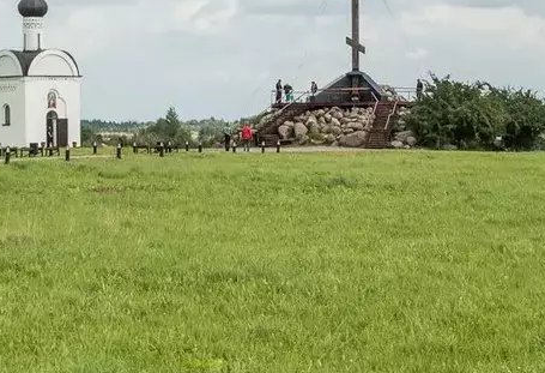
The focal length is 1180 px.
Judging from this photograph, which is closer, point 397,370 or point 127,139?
point 397,370

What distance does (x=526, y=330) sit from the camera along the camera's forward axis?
35.3 feet

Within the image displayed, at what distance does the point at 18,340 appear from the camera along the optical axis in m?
10.3

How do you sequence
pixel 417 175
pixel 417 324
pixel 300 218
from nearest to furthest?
pixel 417 324 → pixel 300 218 → pixel 417 175

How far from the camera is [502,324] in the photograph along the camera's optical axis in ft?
36.0

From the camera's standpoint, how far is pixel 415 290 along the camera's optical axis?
12.8 metres

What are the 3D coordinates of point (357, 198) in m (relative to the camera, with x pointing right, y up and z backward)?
(1.71, -0.24, -23.86)

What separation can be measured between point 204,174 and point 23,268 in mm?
16125

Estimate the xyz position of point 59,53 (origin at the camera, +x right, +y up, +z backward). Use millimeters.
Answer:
(-11748, 7315, -64267)

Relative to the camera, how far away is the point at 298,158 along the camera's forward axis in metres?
39.1

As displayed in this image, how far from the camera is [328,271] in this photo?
46.0 feet

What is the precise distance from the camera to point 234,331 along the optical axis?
34.8 feet

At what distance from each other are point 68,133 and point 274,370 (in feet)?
188

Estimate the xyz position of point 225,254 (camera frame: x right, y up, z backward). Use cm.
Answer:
(-60, -87, -1511)

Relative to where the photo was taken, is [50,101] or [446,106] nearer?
[446,106]

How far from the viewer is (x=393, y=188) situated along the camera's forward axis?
26001mm

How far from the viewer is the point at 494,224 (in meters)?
19.2

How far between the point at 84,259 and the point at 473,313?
216 inches

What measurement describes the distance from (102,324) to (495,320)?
3662 mm

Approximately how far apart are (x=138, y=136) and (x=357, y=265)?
53.4 metres

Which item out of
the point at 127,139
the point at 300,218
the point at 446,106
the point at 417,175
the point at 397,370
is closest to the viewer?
the point at 397,370

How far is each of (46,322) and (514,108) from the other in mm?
43415

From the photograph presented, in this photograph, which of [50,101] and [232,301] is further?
[50,101]
